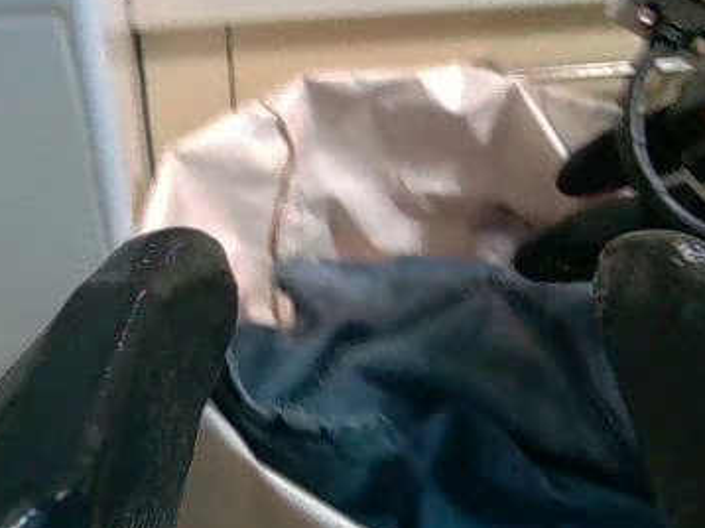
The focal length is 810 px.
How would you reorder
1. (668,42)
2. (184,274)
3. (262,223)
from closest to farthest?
(184,274) → (668,42) → (262,223)

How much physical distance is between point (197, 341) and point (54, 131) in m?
0.233

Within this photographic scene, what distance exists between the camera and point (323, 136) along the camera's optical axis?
52.5 cm

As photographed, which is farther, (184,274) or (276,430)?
(276,430)

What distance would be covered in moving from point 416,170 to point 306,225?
0.289ft

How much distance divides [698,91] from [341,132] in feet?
0.932

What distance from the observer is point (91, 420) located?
0.212 feet

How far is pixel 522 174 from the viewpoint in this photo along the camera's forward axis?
1.686 feet

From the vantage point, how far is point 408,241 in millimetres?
548

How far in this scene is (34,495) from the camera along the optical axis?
0.059 metres

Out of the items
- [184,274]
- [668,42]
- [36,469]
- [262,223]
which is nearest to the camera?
[36,469]

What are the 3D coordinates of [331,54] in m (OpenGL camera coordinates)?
(-0.015, 0.156, -0.587)

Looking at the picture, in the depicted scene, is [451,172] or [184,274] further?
[451,172]

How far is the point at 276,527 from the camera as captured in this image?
263 mm

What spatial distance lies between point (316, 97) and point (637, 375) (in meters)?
0.435

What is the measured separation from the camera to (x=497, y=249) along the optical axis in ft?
1.765

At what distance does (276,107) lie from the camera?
0.485 meters

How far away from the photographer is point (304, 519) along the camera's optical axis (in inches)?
9.90

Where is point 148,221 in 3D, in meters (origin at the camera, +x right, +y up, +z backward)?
(-0.090, 0.019, -0.353)

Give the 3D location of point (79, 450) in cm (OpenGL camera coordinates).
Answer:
(-2.1, -1.4, -6.2)

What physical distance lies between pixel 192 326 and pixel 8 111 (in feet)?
0.764
